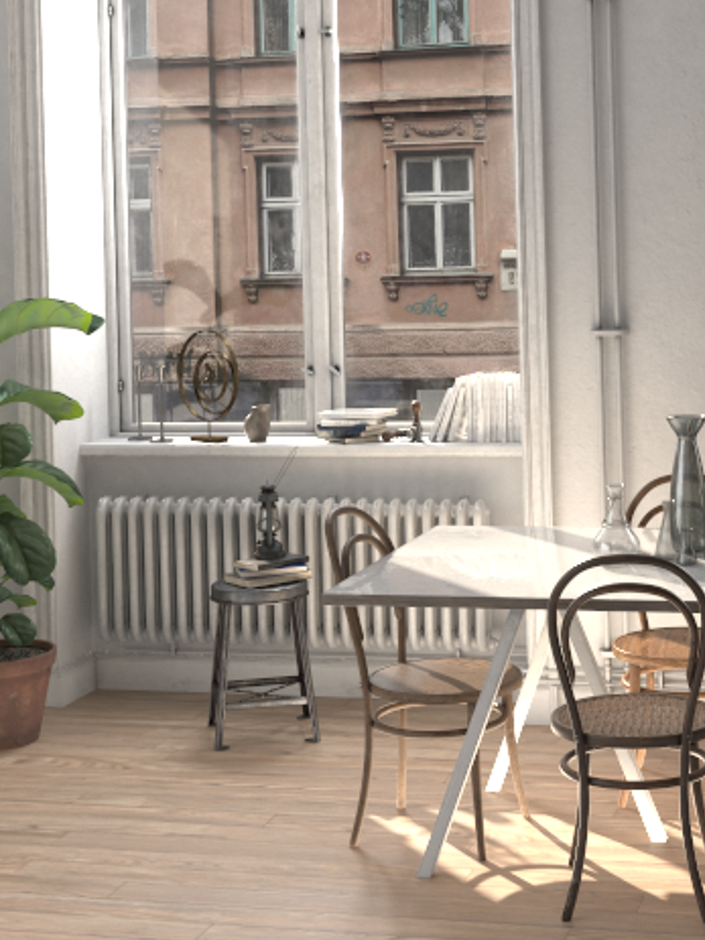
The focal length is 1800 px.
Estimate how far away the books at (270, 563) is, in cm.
625.1
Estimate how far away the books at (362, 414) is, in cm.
675.6
